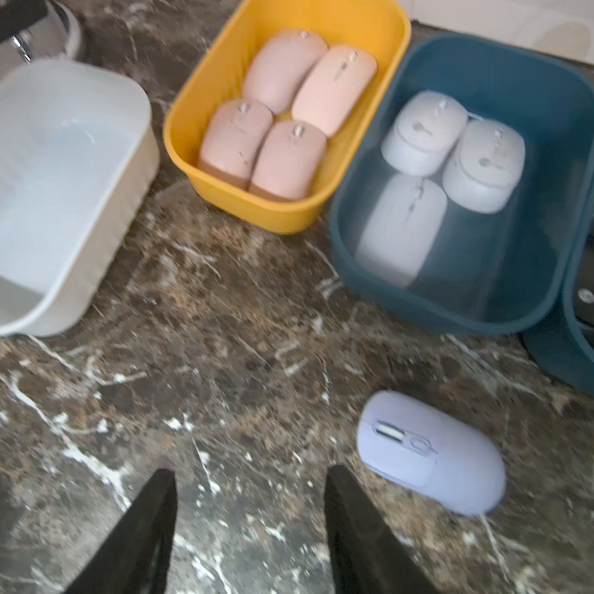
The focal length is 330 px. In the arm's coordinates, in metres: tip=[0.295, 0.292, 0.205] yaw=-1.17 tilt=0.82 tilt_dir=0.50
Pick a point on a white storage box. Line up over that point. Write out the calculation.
White storage box: at (6, 240)
Spot straight below the gripper: (274, 448)
Offset right in the image ≈ -0.277 m
Offset up in the image ≈ 0.182 m
Image right, in the arm's axes = (cos(yaw), sin(yaw)) = (cos(-1.17), sin(-1.17)) = (0.390, -0.921)
Image up, in the arm's axes = (-sin(yaw), cos(yaw)) = (0.921, 0.390)
Move = offset right × image right + offset up × image up = -0.277 × (0.390, -0.921) + 0.182 × (0.921, 0.390) = (0.060, 0.326) m
Target = tip + move = (0.295, 0.292) + (0.060, 0.326) = (0.355, 0.618) m
Length of the move = √(0.060² + 0.326²) = 0.331 m
Lined up before the move (within 0.02 m)? 0.331 ≥ 0.02, so no
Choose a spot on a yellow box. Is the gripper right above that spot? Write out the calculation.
Yellow box: at (369, 25)
Spot straight below the gripper: (274, 448)
Offset right in the image ≈ 0.103 m
Offset up in the image ≈ 0.376 m
Image right, in the arm's axes = (cos(yaw), sin(yaw)) = (cos(-1.17), sin(-1.17)) = (0.390, -0.921)
Image up, in the arm's axes = (-sin(yaw), cos(yaw)) = (0.921, 0.390)
Move = offset right × image right + offset up × image up = 0.103 × (0.390, -0.921) + 0.376 × (0.921, 0.390) = (0.386, 0.052) m
Target = tip + move = (0.295, 0.292) + (0.386, 0.052) = (0.681, 0.344) m
Length of the move = √(0.386² + 0.052²) = 0.389 m
Lined up (within 0.02 m)? 0.389 ≥ 0.02, so no
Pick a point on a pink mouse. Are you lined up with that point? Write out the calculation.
Pink mouse: at (283, 63)
Spot straight below the gripper: (274, 448)
Offset right in the image ≈ 0.015 m
Offset up in the image ≈ 0.350 m
Image right, in the arm's axes = (cos(yaw), sin(yaw)) = (cos(-1.17), sin(-1.17)) = (0.390, -0.921)
Image up, in the arm's axes = (-sin(yaw), cos(yaw)) = (0.921, 0.390)
Move = offset right × image right + offset up × image up = 0.015 × (0.390, -0.921) + 0.350 × (0.921, 0.390) = (0.328, 0.123) m
Target = tip + move = (0.295, 0.292) + (0.328, 0.123) = (0.623, 0.415) m
Length of the move = √(0.328² + 0.123²) = 0.350 m
Lined up (within 0.02 m)? 0.350 ≥ 0.02, so no
